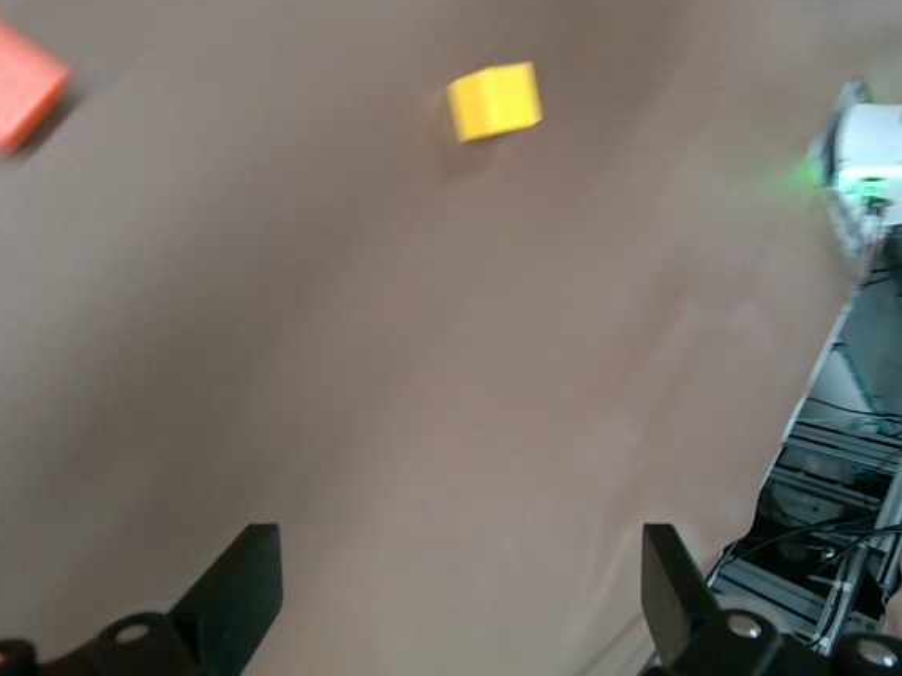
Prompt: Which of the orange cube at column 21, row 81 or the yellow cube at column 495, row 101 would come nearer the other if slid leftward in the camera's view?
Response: the yellow cube

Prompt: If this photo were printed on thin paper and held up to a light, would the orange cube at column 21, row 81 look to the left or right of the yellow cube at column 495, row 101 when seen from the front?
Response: left

